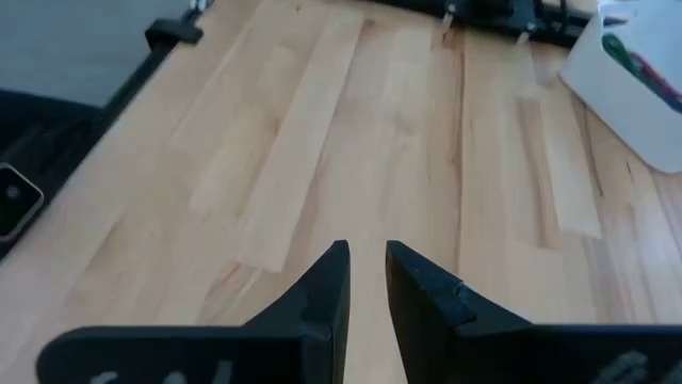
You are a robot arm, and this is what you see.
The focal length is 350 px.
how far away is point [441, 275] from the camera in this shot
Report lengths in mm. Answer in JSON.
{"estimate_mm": 79}
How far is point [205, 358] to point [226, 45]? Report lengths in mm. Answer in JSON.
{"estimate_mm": 429}
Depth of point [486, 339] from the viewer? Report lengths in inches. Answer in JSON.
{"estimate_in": 1.9}
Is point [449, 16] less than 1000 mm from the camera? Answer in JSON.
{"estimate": true}
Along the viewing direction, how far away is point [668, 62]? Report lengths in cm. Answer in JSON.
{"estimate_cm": 43.6}
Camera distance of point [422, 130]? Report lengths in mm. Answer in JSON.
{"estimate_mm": 361}
